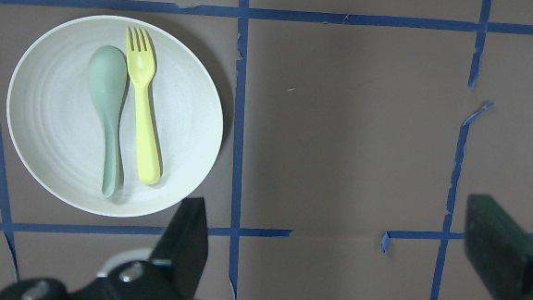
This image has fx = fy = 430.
Say the plate seen at (54, 126) is blown rightward. Does it drift toward the middle or the edge of the image? Return JSON.
Answer: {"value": "the middle"}
From which side should air be blown at the plate seen at (54, 126) to move it toward the photo's middle, left or right? Return JSON.
Answer: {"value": "left"}
